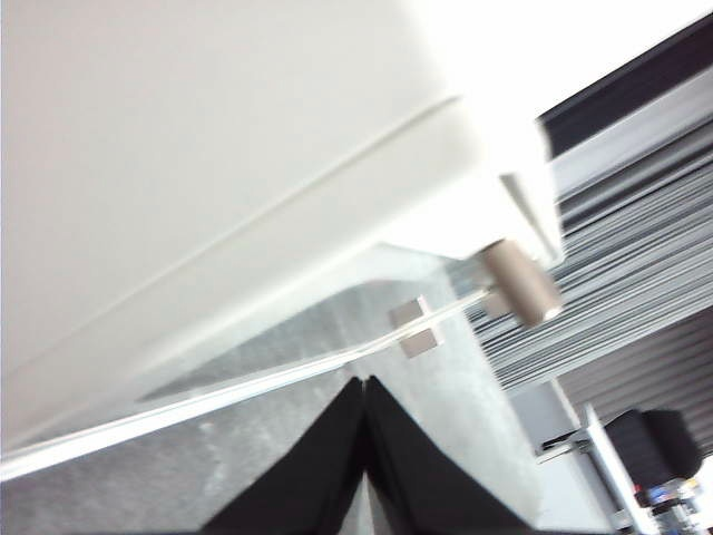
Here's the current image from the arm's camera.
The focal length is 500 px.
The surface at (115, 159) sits 100 mm from the camera.
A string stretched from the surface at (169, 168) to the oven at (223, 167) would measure 12 mm.
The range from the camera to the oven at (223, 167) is 91 mm.
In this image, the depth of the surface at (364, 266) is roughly 108 mm.
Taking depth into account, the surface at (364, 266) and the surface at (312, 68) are 41 mm apart.
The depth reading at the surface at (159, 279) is 96 mm.
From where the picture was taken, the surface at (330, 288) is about 115 mm away.
